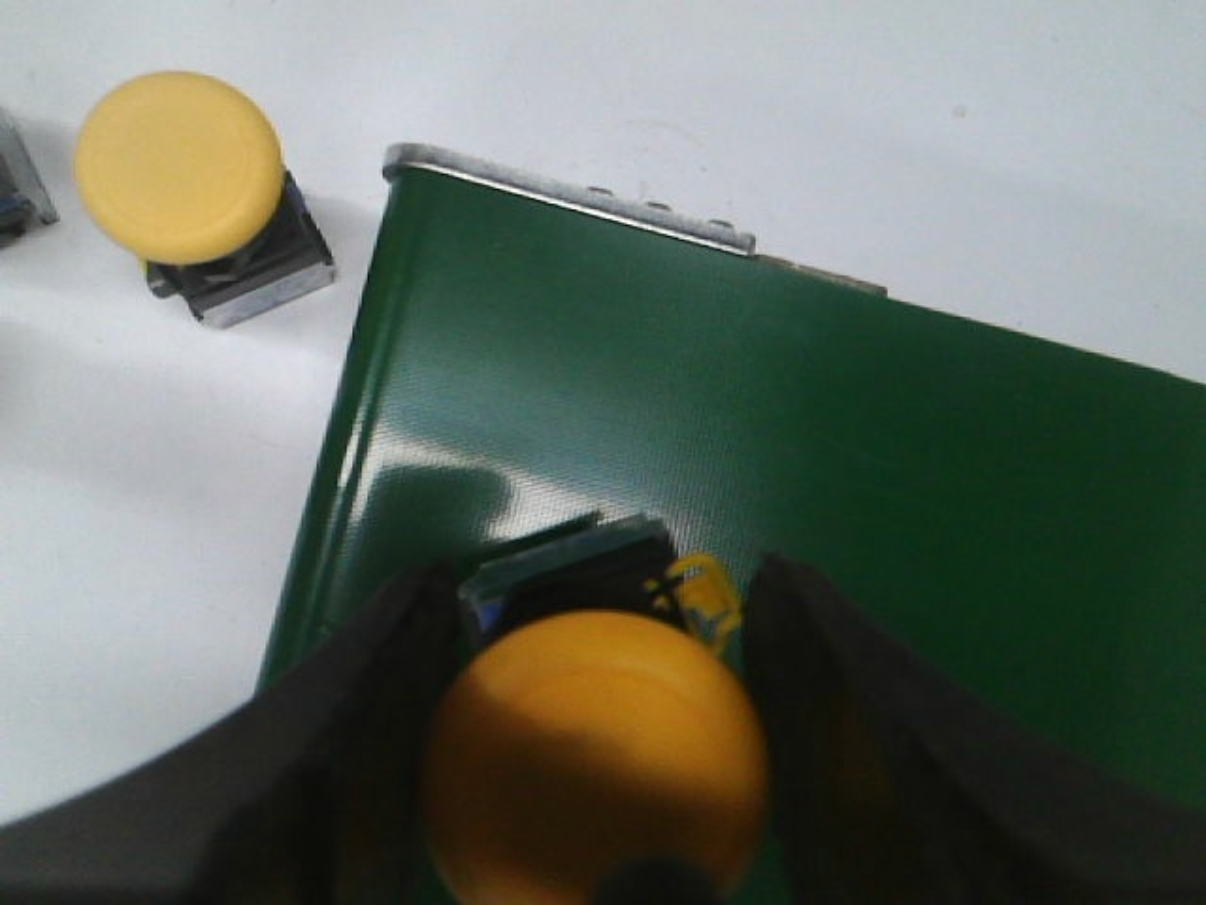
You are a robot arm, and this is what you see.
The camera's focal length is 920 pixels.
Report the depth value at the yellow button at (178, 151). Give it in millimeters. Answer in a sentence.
From the viewpoint of this photo, the yellow button at (178, 151) is 181 mm away.
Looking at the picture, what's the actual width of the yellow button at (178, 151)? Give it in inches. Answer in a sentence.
To fit around the yellow button at (178, 151), the fingers should spread 1.5 in.
